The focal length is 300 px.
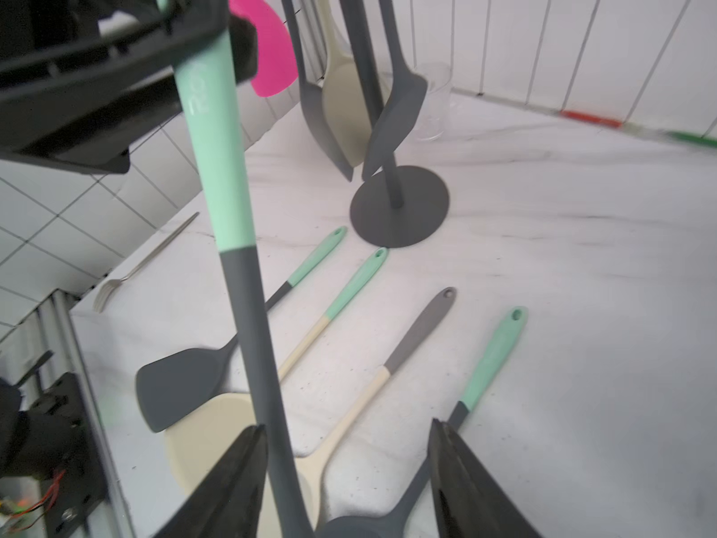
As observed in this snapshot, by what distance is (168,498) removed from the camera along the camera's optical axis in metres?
0.32

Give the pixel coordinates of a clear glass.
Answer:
[432,107]

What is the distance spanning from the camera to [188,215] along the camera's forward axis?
1.829ft

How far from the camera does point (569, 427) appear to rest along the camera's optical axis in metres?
0.27

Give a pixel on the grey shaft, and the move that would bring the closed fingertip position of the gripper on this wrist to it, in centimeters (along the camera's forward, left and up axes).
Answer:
(252,326), offset (0.4, 3.2, 3.3)

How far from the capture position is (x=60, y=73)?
0.08 metres

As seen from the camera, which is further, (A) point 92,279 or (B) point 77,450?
(A) point 92,279

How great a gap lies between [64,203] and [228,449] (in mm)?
649

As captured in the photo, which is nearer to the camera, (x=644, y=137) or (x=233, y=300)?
(x=233, y=300)

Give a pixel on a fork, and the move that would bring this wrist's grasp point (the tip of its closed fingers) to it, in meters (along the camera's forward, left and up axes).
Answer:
(145, 261), offset (0.423, 0.377, 0.064)

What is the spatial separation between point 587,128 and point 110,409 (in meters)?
0.73

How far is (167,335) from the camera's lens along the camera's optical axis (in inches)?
16.83

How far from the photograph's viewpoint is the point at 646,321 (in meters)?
0.29

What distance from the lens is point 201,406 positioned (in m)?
0.34

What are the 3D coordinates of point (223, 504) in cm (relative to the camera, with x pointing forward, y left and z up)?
(6.5, 3.0, -4.9)

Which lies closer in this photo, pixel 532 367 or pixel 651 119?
pixel 532 367

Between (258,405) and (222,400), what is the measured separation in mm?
288

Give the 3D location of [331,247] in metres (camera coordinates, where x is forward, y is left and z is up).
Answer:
(0.423, 0.040, 0.029)

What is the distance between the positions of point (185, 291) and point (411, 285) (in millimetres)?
349

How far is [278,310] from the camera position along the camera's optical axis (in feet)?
1.32
